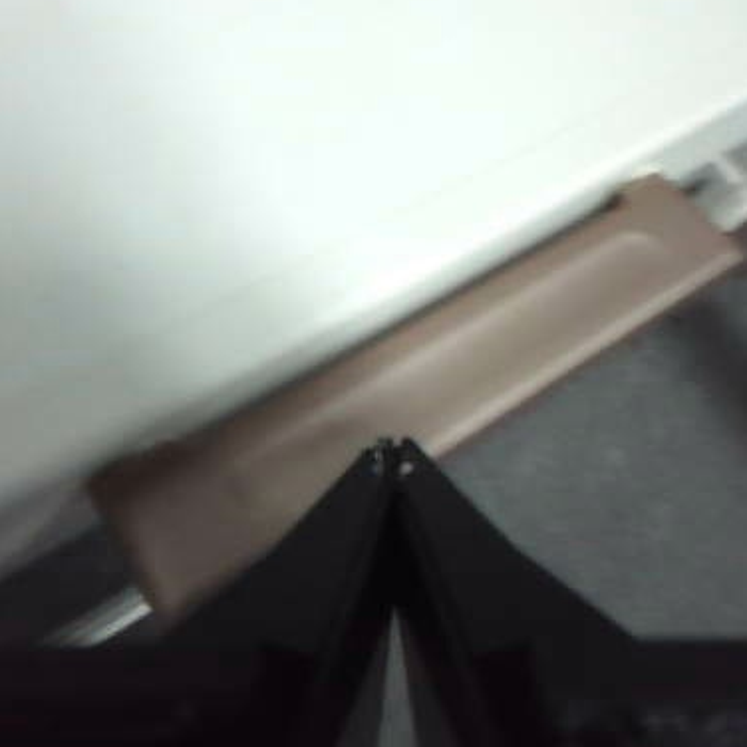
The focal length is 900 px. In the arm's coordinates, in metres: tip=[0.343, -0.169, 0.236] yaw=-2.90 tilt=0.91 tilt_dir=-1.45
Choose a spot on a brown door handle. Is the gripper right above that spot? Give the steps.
Brown door handle: pixel (436, 378)
Spot straight below the gripper: (379, 542)
Offset right in the image ≈ 0.012 m
Offset up in the image ≈ 0.032 m
Image right, in the arm's axes = (cos(yaw), sin(yaw)) = (cos(-2.90), sin(-2.90)) = (-0.971, -0.239)
Image up, in the arm's axes = (-sin(yaw), cos(yaw)) = (0.239, -0.971)
Move = offset right × image right + offset up × image up = 0.012 × (-0.971, -0.239) + 0.032 × (0.239, -0.971) = (-0.004, -0.034) m
New position = tip + move = (0.343, -0.169) + (-0.004, -0.034) = (0.339, -0.203) m
Length of the move = √((-0.004)² + (-0.034)²) = 0.034 m
Lined up (within 0.02 m)? 0.034 ≥ 0.02, so no
